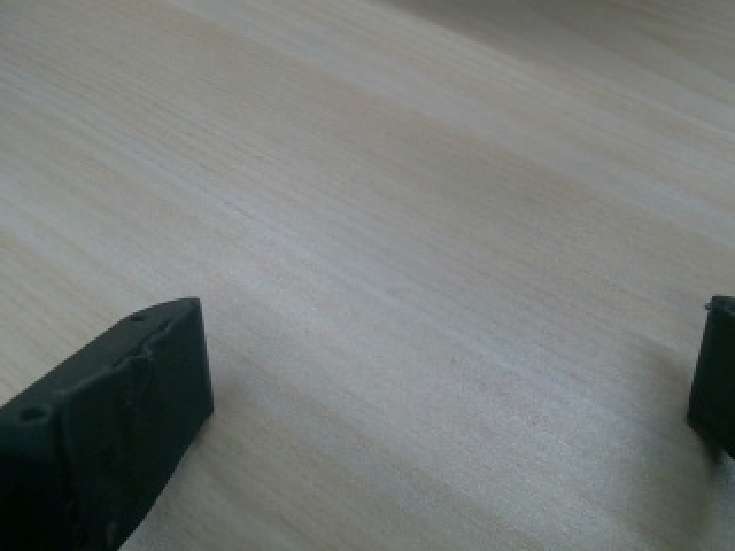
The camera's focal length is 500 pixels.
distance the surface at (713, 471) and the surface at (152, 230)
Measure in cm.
about 12.9 centimetres
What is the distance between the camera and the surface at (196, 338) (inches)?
about 3.2 inches
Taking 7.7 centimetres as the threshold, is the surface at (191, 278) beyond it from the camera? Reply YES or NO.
YES
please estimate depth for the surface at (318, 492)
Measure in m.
about 0.093 metres
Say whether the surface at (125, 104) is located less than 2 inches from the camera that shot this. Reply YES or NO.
NO
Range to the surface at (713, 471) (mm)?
about 89 millimetres
